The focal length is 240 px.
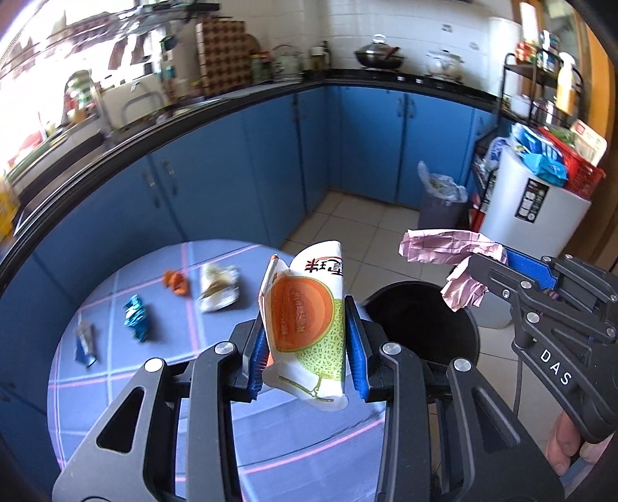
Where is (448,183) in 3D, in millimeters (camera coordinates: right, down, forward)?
(739, -346, 1068)

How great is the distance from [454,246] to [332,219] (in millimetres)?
1275

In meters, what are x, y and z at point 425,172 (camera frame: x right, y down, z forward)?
(0.578, -0.375, 1.030)

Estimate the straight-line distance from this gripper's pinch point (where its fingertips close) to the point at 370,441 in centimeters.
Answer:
17.1

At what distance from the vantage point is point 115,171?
385 millimetres

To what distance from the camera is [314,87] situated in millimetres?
1023

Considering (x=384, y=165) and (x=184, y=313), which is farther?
(x=384, y=165)

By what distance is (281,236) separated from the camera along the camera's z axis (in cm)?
119.2

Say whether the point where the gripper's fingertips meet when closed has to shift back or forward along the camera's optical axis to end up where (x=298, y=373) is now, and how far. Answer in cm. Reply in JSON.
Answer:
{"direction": "back", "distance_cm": 5.1}

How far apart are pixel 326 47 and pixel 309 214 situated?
4.151 ft

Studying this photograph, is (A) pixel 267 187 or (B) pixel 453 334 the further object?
(A) pixel 267 187

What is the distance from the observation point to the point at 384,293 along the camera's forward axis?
1.273 ft

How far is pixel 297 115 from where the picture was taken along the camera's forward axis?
0.970 m

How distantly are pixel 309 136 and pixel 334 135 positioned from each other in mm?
263

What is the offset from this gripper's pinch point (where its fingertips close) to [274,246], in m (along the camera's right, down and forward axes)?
(-0.161, -0.048, 1.026)

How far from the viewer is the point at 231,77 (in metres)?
0.957

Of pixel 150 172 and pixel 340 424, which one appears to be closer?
pixel 340 424

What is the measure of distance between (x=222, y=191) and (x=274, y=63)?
3.515ft

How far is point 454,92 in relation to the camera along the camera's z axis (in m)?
0.902

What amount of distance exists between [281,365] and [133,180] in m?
0.572

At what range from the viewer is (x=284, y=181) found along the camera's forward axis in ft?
3.458

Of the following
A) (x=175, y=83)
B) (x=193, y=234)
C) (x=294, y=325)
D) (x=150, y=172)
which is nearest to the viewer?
(x=294, y=325)

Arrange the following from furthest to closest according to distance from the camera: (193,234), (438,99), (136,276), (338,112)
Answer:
(338,112) → (438,99) → (193,234) → (136,276)

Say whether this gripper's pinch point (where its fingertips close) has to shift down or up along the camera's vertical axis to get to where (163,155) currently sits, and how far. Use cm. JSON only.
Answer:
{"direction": "up", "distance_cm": 27.0}

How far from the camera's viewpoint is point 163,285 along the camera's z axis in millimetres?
331

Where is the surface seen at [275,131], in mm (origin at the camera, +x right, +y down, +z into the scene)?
(-131, -471, 876)

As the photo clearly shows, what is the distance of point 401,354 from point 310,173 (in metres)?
1.274
